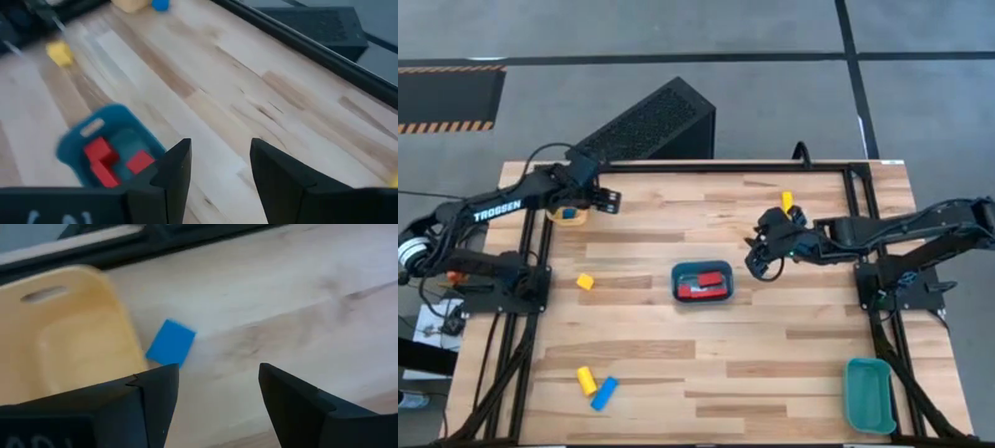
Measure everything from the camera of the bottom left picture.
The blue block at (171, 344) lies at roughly 7 inches from the camera.
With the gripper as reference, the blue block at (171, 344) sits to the left.
